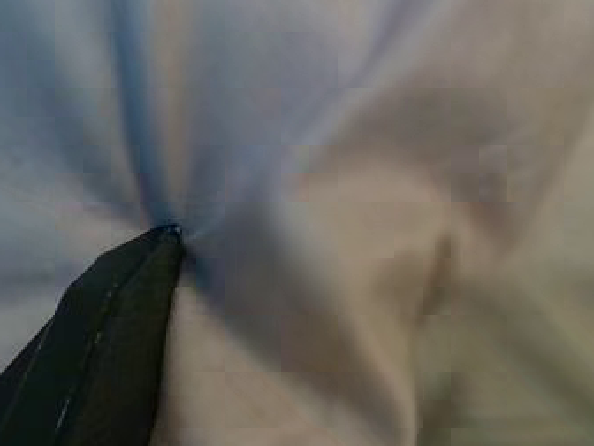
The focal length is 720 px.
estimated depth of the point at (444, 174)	0.115 m
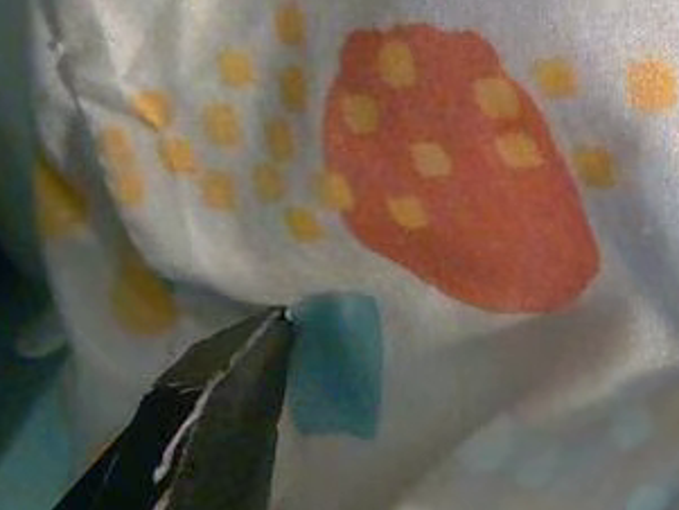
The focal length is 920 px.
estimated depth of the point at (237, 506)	0.097 m
